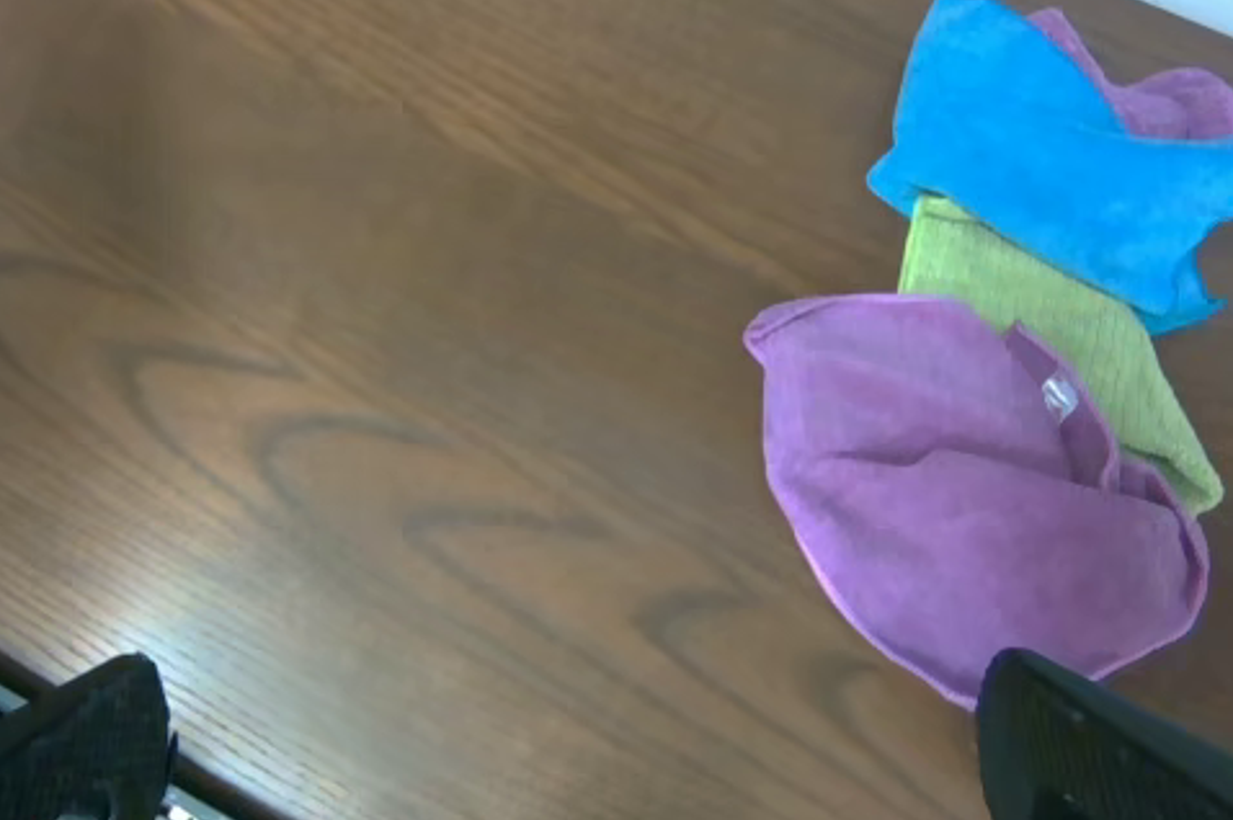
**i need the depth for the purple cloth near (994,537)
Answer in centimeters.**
43.6 centimeters

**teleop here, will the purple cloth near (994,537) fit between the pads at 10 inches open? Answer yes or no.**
yes

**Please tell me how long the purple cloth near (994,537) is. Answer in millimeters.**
250 millimeters

